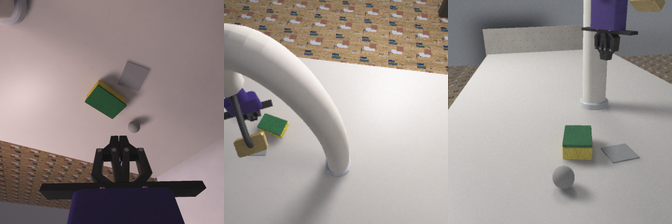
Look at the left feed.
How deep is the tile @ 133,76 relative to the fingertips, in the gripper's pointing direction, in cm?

About 19.4 cm.

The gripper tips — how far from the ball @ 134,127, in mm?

Around 226 mm, I'd say.

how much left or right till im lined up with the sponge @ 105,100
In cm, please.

Roughly 2.1 cm to the left.

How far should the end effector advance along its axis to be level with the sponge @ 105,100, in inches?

Around 6.4 in to go.

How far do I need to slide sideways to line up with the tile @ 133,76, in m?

Looks like 0.050 m to the right.

